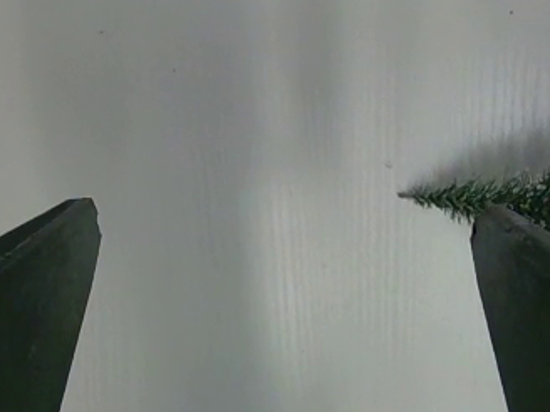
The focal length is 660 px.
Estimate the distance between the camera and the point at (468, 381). 14.6 inches
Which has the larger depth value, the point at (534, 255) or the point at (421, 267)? the point at (421, 267)
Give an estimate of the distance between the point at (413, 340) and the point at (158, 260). 5.6 inches
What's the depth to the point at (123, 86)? 12.7 inches
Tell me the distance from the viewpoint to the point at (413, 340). 14.3 inches
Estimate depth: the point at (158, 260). 13.5 inches
